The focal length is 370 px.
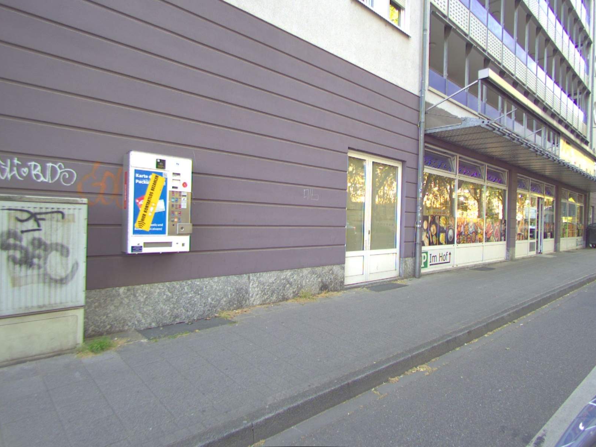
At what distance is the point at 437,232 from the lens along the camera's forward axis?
9.07 metres

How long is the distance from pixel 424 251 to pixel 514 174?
6.09 metres

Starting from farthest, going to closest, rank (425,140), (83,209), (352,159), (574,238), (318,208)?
(574,238), (425,140), (352,159), (318,208), (83,209)

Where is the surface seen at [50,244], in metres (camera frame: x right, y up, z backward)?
(-2.18, -0.18, -3.29)

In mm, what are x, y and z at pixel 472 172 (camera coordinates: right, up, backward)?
(5952, 1664, -12445)

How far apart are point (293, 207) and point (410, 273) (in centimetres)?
366

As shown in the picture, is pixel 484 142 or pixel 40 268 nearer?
pixel 40 268

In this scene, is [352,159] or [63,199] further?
[352,159]

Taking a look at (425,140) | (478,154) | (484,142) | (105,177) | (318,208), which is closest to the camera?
(105,177)

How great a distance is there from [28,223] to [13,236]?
147 mm

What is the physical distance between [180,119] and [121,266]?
1.78m

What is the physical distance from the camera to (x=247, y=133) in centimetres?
507

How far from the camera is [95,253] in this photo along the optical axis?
3.85 m

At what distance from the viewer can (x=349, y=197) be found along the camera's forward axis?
6.85 m

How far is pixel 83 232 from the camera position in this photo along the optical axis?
3678 millimetres

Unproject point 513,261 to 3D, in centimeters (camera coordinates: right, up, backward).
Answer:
(696, -117, -1180)

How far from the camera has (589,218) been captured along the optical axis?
21.1m

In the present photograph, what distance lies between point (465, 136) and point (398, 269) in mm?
3589

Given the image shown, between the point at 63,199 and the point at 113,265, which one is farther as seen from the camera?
the point at 113,265

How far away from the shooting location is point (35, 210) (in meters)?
3.23

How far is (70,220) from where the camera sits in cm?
340

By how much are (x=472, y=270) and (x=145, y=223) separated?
27.4ft

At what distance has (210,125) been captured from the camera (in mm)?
4682
